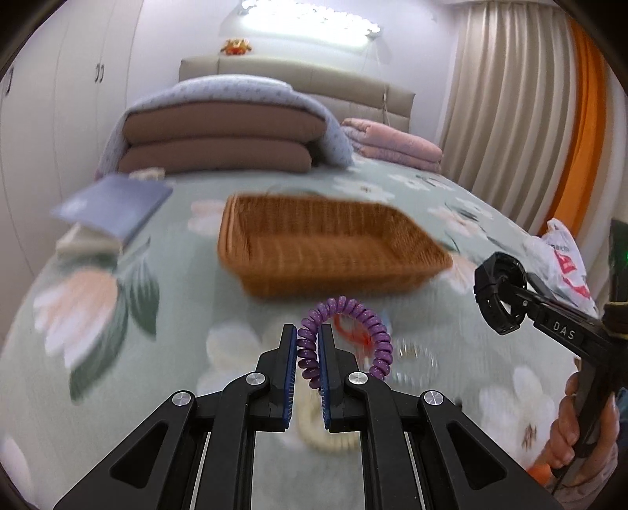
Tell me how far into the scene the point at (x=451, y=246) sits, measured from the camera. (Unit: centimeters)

46cm.

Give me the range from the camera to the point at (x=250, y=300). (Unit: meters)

0.26m.

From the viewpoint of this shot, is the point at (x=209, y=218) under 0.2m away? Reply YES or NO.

NO.

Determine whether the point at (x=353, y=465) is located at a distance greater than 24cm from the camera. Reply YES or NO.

NO.

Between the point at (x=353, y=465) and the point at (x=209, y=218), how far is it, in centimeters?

41cm.

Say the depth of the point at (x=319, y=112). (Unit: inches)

25in.

